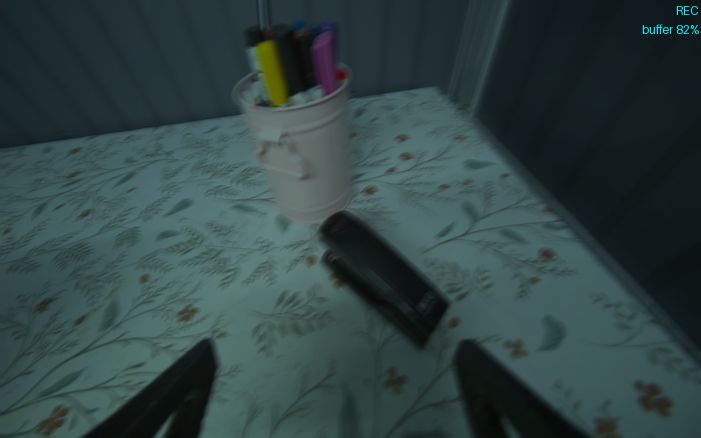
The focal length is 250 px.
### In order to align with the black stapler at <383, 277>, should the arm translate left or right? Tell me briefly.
Should be right.

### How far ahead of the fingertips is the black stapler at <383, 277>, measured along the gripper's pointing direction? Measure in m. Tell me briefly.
Looks like 0.063 m.

